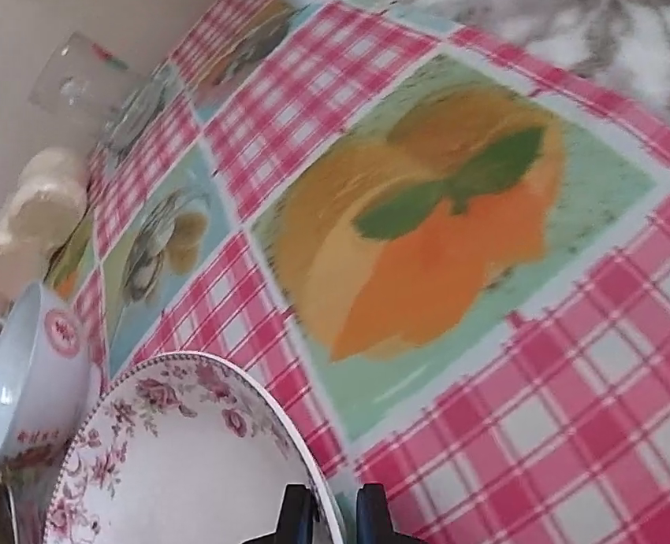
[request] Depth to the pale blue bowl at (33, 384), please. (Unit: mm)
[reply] 194
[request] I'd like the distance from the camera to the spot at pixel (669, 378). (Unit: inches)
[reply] 3.4
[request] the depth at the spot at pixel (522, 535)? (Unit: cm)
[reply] 9.0
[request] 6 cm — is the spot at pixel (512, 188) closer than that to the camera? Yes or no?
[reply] No
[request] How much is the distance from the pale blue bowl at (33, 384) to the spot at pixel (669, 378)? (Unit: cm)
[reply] 24.5
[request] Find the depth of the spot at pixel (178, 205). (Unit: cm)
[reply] 27.8
